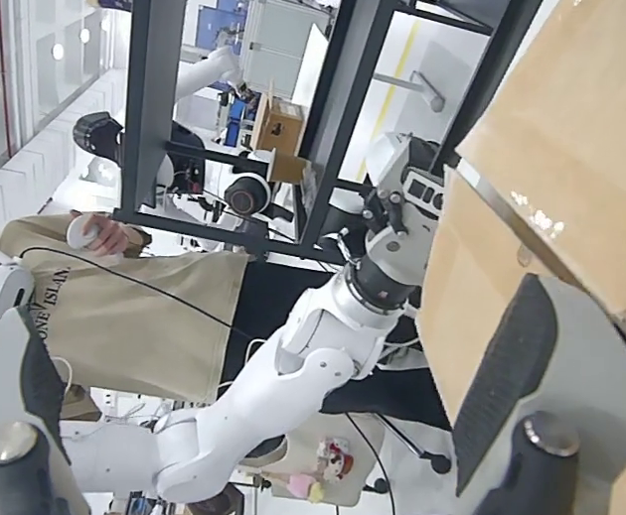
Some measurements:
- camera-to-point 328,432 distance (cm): 125
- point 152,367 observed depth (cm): 90
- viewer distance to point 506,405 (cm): 8
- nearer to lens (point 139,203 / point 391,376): point 139,203
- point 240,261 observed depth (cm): 95
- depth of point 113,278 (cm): 92
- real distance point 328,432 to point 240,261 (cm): 56
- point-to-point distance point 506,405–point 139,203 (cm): 82
